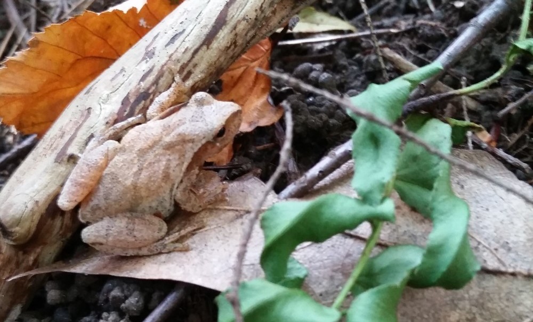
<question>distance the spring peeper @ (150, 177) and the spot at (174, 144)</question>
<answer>0.6 cm.</answer>
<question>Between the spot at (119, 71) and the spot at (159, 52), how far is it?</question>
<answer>0.6 cm.</answer>
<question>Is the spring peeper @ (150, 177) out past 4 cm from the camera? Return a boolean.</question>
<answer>True</answer>
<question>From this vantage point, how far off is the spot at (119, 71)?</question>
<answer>9.5 cm.</answer>
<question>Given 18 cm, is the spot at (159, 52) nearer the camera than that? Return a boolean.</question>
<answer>True</answer>
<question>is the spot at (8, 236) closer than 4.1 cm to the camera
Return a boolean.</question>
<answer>False</answer>
